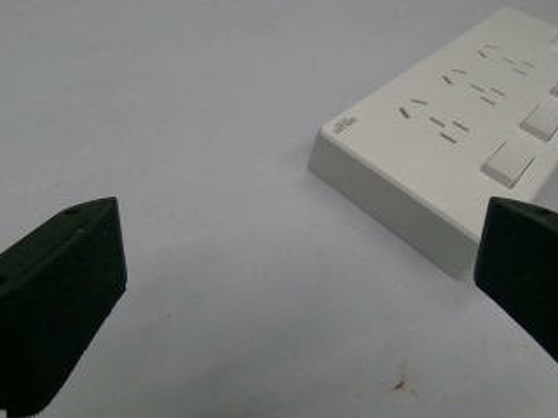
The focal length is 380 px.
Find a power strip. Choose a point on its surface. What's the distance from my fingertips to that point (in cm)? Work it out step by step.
Where the fingertips would meet: pixel (309, 216), depth: about 11.2 cm
Power strip: pixel (455, 138), depth: about 17.1 cm
Forward = object depth - fingertip depth = 17.1 - 11.2 = 5.9 cm
Right of the fingertips: about 7.2 cm
Down from the fingertips: about -3.4 cm
Straight-line distance = sqrt(forward^2 + right^2 + down^2) = sqrt(5.9^2 + 7.2^2 + (-3.4)^2) = 9.9 cm
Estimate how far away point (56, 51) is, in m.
0.222
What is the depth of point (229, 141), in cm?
18.9
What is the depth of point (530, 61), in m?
0.223
